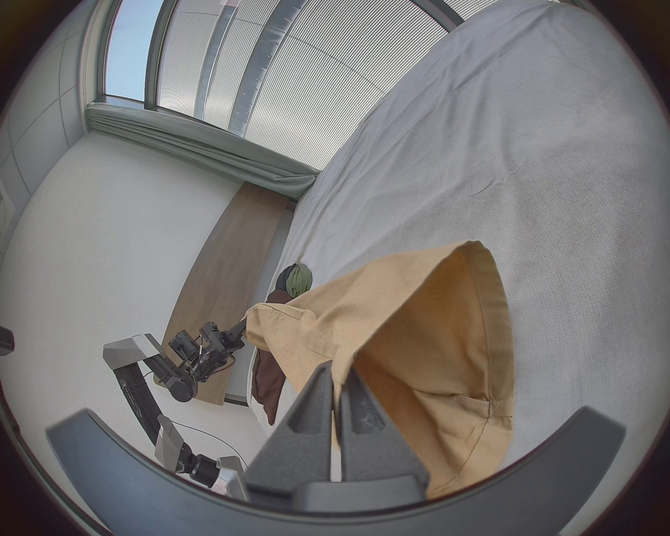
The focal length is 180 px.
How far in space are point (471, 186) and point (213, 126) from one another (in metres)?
1.588

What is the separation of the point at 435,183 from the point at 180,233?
1333 millimetres

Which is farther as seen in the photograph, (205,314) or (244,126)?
(244,126)

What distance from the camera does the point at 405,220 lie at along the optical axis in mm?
268

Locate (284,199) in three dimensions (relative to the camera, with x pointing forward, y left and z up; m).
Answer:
(1.403, 0.414, 0.560)

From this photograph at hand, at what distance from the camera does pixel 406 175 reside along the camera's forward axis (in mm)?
308

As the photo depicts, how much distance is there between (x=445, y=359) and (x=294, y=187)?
1.351 metres

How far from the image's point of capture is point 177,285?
0.823 metres

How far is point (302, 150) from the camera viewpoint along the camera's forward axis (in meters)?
1.139

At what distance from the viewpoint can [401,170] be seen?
32.8cm

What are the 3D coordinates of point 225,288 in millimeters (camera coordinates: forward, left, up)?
(949, 629, -116)

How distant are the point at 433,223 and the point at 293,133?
4.096 feet

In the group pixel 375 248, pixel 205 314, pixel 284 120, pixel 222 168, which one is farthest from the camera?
pixel 222 168

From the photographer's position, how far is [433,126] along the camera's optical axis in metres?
0.277

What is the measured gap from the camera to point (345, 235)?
0.445 metres

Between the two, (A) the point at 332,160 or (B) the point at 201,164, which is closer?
(A) the point at 332,160

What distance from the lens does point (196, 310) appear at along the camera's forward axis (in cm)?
82.0

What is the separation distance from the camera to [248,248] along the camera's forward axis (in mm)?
1108

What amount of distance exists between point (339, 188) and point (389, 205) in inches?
14.82

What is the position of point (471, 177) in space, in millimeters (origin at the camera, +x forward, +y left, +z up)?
(179, -172, 113)

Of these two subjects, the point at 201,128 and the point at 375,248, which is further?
the point at 201,128

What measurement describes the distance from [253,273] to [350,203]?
0.825 meters

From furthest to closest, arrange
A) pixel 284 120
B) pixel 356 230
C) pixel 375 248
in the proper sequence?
pixel 284 120
pixel 356 230
pixel 375 248
